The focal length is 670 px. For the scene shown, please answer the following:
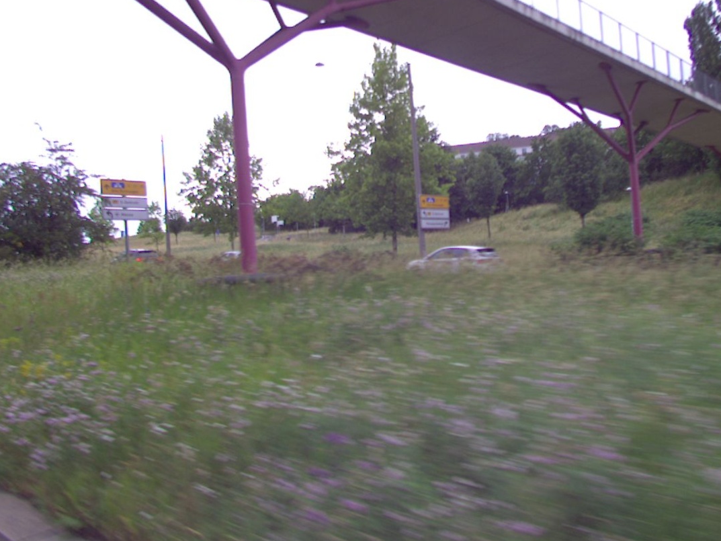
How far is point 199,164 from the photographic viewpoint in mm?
54478

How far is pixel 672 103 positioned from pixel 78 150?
24.9 m

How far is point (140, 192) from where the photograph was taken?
3137 centimetres

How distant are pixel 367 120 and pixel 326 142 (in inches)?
119

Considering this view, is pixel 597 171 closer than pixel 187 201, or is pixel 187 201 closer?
pixel 597 171

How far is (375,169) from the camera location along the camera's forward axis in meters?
38.7

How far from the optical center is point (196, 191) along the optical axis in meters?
56.2

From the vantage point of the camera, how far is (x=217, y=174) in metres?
53.9

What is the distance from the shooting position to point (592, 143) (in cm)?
4695

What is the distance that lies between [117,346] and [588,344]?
18.3ft

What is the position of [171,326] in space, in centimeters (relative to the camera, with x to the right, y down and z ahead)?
(-225, 65, 828)

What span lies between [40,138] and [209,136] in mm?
28209

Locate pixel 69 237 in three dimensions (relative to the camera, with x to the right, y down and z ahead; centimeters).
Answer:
(-1282, -144, 3072)

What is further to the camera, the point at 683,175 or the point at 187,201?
the point at 683,175

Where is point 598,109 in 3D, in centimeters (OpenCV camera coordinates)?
(1064, -695, 2898)

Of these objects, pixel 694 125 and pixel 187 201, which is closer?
pixel 694 125

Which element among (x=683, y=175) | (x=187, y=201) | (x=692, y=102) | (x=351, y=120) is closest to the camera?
(x=692, y=102)

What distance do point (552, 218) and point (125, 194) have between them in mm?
46105

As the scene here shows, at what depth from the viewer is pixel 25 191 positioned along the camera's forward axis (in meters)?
26.2

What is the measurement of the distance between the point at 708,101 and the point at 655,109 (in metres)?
2.34

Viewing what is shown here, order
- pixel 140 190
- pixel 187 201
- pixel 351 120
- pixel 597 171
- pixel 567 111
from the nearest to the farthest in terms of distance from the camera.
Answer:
pixel 567 111, pixel 140 190, pixel 351 120, pixel 597 171, pixel 187 201

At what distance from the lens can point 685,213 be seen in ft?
154

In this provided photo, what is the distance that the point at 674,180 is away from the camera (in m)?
66.1
